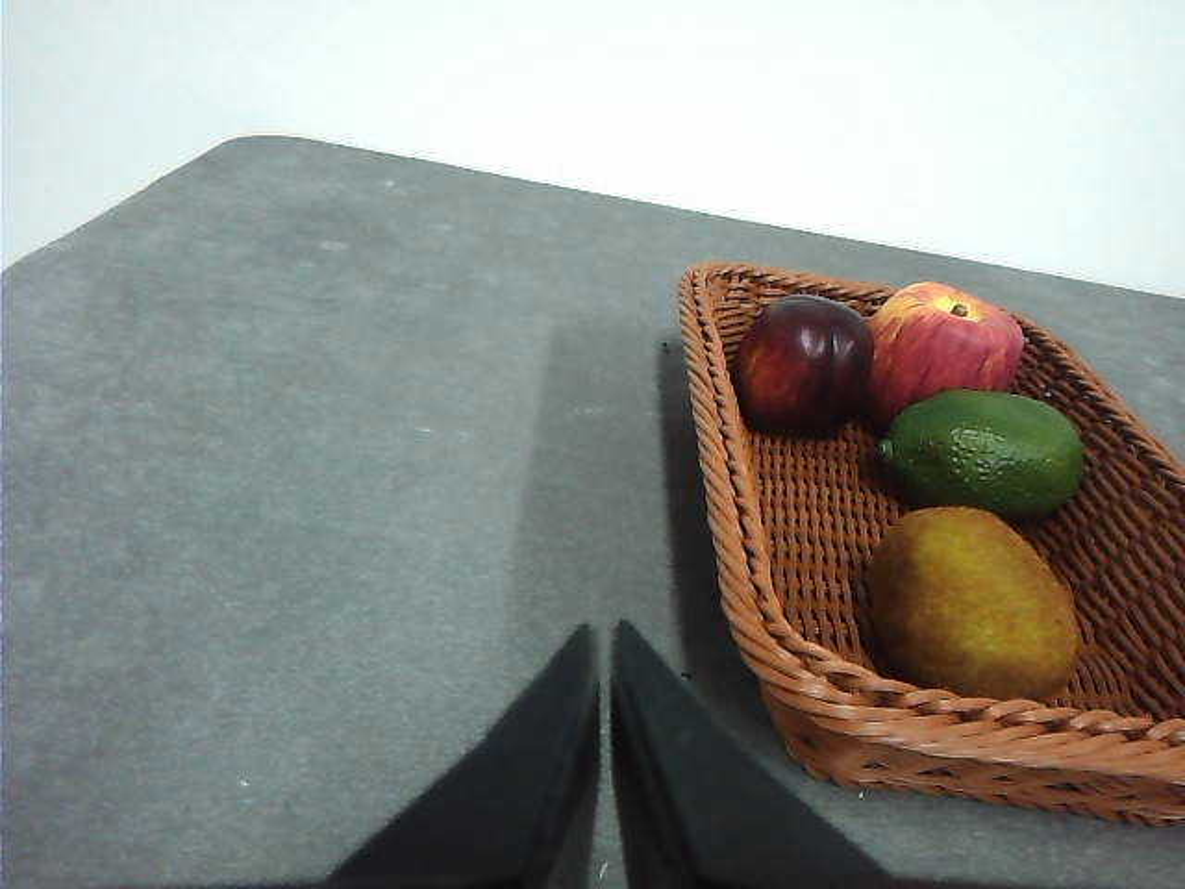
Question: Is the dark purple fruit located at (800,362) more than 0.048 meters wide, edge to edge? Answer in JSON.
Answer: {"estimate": true}

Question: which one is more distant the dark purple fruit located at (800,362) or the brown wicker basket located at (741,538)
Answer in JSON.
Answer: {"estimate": "dark purple fruit"}

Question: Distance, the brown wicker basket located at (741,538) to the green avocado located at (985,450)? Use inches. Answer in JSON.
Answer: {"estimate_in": 5.8}

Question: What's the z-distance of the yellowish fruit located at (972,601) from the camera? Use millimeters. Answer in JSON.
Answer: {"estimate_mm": 258}

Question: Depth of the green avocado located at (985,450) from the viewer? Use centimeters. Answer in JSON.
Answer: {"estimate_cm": 34.0}

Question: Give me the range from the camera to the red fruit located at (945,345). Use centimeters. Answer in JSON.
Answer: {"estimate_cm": 38.0}

